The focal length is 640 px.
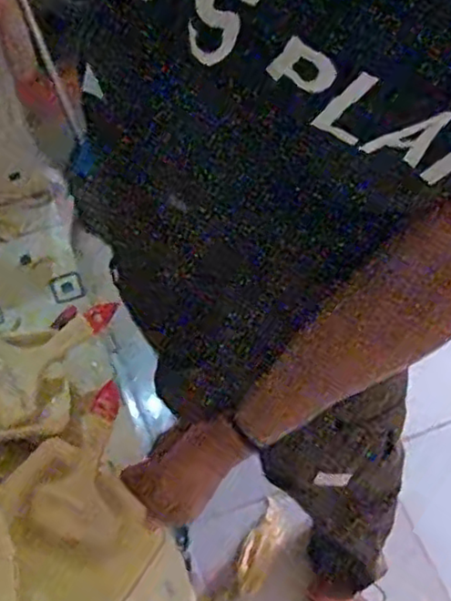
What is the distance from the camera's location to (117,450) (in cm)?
64.8

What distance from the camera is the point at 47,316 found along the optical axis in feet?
2.611

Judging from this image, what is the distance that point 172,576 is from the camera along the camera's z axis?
0.659 metres

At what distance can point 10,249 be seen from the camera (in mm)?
830

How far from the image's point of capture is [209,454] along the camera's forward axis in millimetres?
611

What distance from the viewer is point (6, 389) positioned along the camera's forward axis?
68.4cm

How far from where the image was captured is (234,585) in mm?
1125

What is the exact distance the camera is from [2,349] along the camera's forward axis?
0.700 metres
